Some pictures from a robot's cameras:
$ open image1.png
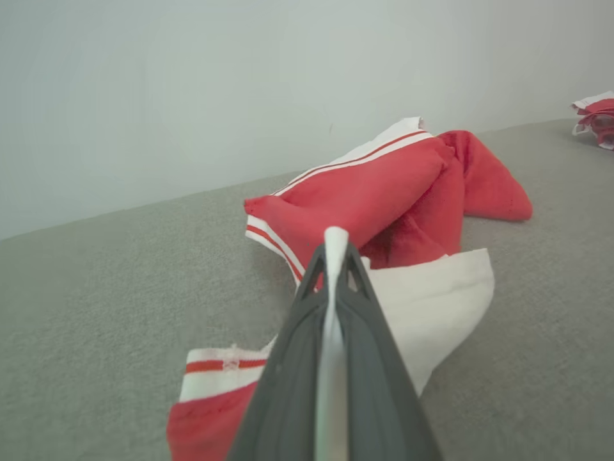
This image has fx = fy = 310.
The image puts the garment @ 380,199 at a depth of 210 mm.
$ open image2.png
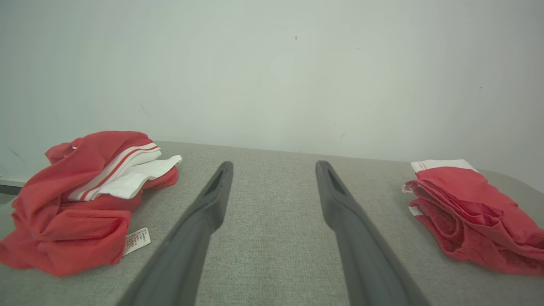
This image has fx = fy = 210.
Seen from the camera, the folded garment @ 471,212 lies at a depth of 234 mm.
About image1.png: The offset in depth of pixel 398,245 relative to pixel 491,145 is -182 mm.
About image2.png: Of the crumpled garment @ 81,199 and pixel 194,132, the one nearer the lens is the crumpled garment @ 81,199.
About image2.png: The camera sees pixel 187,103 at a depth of 572 mm.
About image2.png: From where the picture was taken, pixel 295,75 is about 550 mm away.
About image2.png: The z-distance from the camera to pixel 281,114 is 594 mm.
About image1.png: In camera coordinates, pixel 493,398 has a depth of 146 mm.
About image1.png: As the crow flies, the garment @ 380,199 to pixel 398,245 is 40 mm.
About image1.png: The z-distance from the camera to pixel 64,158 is 472 mm.
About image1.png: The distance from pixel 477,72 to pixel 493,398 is 649 mm.
